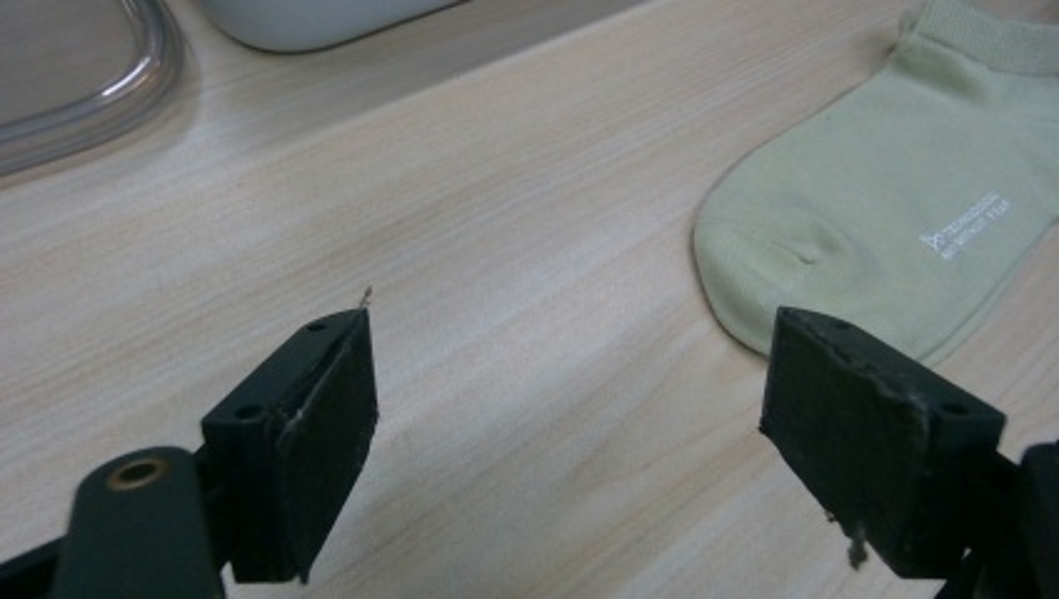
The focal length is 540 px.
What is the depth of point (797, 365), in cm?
8.7
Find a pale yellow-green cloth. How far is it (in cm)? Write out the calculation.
Location: (872, 223)
Edge pixels: (831, 108), (993, 298)
Apparent size = sqrt((993 - 831)^2 + (298 - 108)^2) = 250 px
True size ≈ 8.3 cm
Distance from the camera = focal length * true size / apparent size = 540 * 8.3 / 250 = 17.9 cm
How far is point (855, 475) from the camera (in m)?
0.07
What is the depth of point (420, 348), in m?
0.13
